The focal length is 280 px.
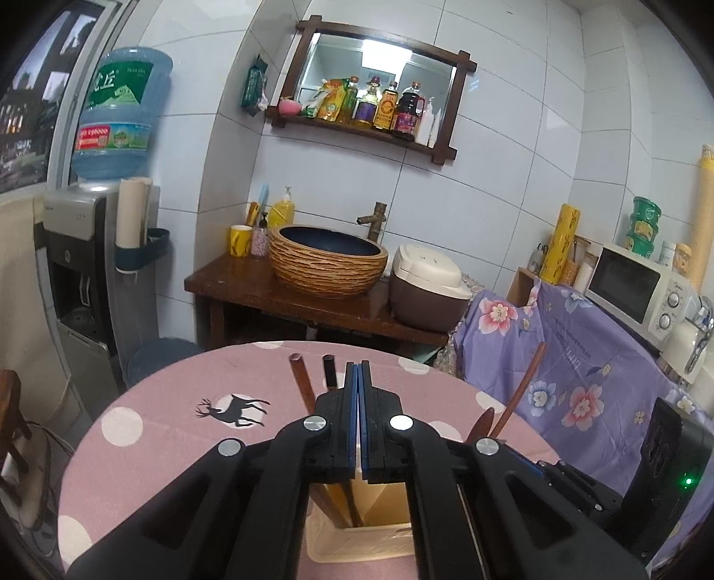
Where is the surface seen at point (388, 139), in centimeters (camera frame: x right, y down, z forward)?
(11.6, -60.4, 90.8)

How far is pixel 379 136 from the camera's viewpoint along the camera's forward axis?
901mm

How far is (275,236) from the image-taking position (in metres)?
0.76

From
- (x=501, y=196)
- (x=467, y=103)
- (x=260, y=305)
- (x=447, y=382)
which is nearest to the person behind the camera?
(x=447, y=382)

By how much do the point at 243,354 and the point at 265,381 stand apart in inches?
3.29

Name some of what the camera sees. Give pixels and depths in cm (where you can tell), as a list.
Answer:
- pink table (147, 446): 23.7 cm
- cream utensil holder (357, 542)

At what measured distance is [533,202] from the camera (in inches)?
41.85

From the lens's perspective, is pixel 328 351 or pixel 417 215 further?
pixel 417 215

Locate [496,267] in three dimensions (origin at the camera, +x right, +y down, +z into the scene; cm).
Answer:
(66.7, -15.6, 119.4)

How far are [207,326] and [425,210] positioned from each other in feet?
3.20

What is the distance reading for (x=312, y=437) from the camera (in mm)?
76

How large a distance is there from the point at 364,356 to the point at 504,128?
1.16 metres

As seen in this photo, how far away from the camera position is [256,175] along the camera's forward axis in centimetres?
100.6

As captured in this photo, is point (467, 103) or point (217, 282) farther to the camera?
point (467, 103)

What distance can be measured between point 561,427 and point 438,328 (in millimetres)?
554

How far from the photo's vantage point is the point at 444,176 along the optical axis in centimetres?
103.2

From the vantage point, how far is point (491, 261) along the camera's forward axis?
3.882 ft

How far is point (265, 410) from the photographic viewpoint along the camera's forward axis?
373 millimetres
